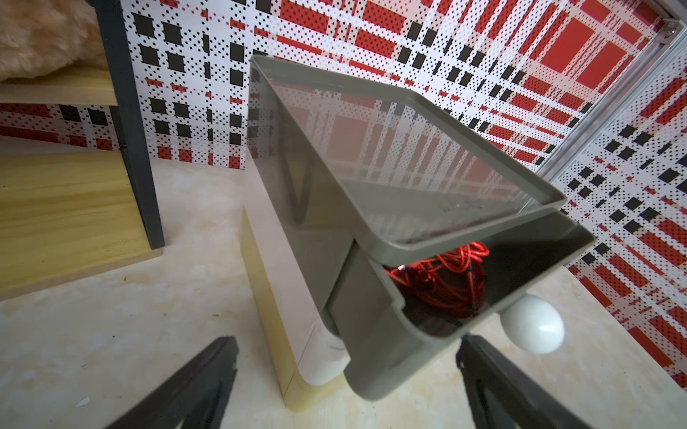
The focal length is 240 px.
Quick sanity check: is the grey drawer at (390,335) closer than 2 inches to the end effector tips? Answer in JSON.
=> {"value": true}
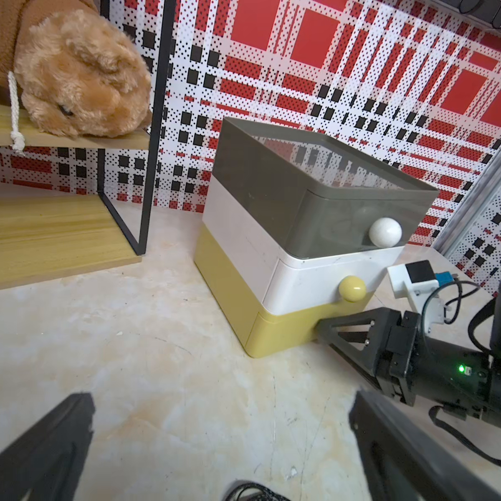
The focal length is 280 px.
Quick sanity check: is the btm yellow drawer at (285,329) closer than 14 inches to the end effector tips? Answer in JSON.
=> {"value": true}
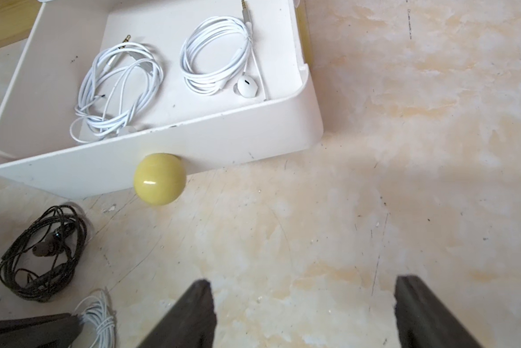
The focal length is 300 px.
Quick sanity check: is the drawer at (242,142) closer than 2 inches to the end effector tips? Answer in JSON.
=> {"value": false}
